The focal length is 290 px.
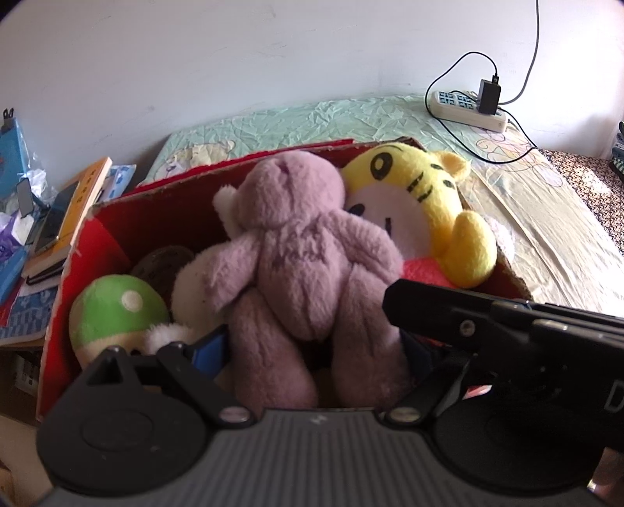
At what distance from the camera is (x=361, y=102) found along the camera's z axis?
55.2cm

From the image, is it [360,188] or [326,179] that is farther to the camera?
[360,188]

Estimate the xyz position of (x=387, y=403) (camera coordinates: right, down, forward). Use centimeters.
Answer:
(2.8, 6.1, 11.0)

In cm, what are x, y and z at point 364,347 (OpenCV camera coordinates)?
(1.9, 3.9, 12.3)

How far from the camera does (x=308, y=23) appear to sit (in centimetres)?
42.7

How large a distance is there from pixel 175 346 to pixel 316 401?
0.067 metres

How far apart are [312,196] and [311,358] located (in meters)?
0.079

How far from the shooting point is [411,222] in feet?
0.506

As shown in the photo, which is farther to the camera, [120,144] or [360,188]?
[120,144]

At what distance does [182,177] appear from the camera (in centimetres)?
20.4

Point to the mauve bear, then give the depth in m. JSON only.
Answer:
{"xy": [308, 265], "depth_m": 0.131}

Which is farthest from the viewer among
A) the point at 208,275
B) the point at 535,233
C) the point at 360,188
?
the point at 535,233

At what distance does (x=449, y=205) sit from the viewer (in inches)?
5.93

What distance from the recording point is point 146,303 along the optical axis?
0.156 meters

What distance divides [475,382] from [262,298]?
9.8 cm

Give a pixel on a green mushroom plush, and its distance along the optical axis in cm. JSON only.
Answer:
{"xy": [113, 308], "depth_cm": 13.7}

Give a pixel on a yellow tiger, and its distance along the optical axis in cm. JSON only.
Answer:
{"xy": [421, 195], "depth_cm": 15.1}

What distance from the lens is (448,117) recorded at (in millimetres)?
492

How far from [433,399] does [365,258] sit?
83 millimetres

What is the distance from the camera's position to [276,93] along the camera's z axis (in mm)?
538
